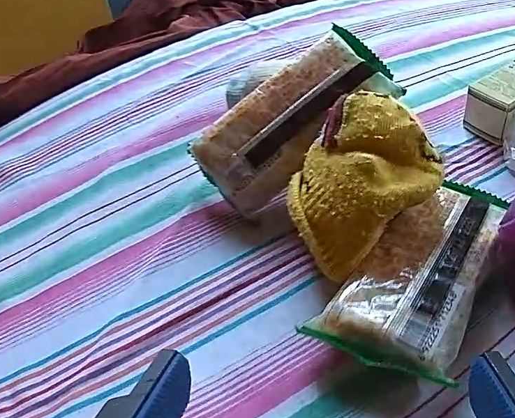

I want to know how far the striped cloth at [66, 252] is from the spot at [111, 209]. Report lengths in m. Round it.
0.04 m

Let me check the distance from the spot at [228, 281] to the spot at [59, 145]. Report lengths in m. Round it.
0.19 m

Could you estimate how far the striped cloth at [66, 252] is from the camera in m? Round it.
0.21 m

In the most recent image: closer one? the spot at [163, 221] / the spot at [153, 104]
The spot at [163, 221]

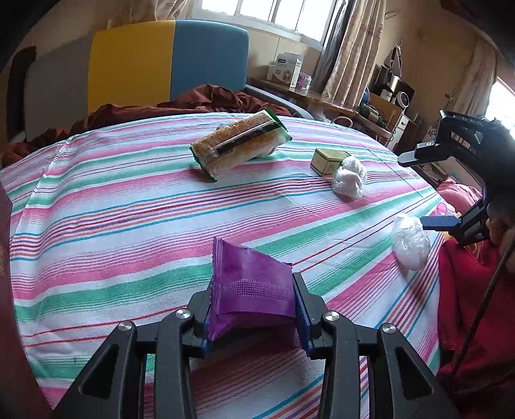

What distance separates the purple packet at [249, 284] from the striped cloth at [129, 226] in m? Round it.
0.11 m

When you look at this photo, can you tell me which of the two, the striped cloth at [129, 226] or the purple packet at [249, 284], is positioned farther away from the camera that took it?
The striped cloth

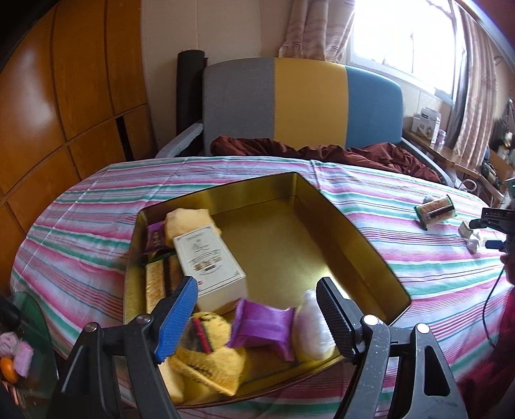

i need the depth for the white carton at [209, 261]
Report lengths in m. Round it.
0.19 m

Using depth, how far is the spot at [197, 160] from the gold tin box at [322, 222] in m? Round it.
0.38 m

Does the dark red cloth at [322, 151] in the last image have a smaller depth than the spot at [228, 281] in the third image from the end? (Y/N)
N

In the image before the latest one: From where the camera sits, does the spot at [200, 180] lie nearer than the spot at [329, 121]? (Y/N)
Y

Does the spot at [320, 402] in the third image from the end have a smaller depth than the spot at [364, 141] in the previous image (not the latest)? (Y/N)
Y

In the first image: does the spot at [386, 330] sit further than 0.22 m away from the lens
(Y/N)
N

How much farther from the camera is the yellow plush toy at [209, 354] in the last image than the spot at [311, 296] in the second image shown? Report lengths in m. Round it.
0.03 m

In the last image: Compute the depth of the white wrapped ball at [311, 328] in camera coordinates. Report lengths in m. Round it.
0.15 m

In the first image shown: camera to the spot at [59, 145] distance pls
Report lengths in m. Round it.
0.29 m

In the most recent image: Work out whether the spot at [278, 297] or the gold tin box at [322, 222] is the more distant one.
The gold tin box at [322, 222]

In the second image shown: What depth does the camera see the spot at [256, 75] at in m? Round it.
1.04 m

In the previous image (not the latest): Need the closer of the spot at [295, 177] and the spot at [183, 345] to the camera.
The spot at [183, 345]

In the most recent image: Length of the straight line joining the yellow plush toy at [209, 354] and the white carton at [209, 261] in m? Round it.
0.09 m

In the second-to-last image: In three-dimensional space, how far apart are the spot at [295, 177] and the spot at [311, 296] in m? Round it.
0.17 m

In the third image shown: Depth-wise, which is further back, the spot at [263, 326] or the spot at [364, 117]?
The spot at [364, 117]

